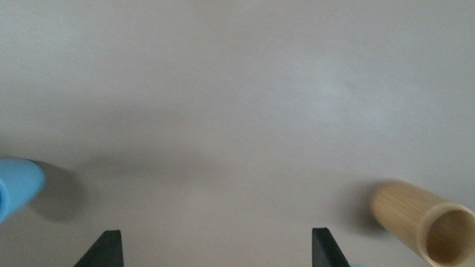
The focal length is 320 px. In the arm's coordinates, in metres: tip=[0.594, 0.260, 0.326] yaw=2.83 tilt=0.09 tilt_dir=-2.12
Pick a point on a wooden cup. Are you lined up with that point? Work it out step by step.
Wooden cup: at (443, 232)
Spot straight below the gripper: (226, 147)
Gap right in the image ≈ 0.295 m
Gap up in the image ≈ -0.114 m
Image right, in the arm's axes = (cos(yaw), sin(yaw)) = (cos(2.83), sin(2.83)) = (-0.952, 0.307)
Image up, in the arm's axes = (-sin(yaw), cos(yaw)) = (-0.307, -0.952)
Move = gap right × image right + gap up × image up = 0.295 × (-0.952, 0.307) + (-0.114) × (-0.307, -0.952) = (-0.246, 0.199) m
New position = tip + move = (0.594, 0.260) + (-0.246, 0.199) = (0.348, 0.459) m
Distance to move = √((-0.246)² + 0.199²) = 0.316 m
Lined up (within 0.02 m)? 0.316 ≥ 0.02, so no
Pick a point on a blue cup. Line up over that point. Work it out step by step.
Blue cup: at (5, 186)
Spot straight below the gripper: (226, 147)
Gap right in the image ≈ -0.261 m
Gap up in the image ≈ -0.028 m
Image right, in the arm's axes = (cos(yaw), sin(yaw)) = (cos(2.83), sin(2.83)) = (-0.952, 0.307)
Image up, in the arm's axes = (-sin(yaw), cos(yaw)) = (-0.307, -0.952)
Move = gap right × image right + gap up × image up = -0.261 × (-0.952, 0.307) + (-0.028) × (-0.307, -0.952) = (0.257, -0.053) m
New position = tip + move = (0.594, 0.260) + (0.257, -0.053) = (0.851, 0.207) m
Distance to move = √(0.257² + (-0.053)²) = 0.262 m
Lined up to begin with (within 0.02 m)? 0.262 ≥ 0.02, so no
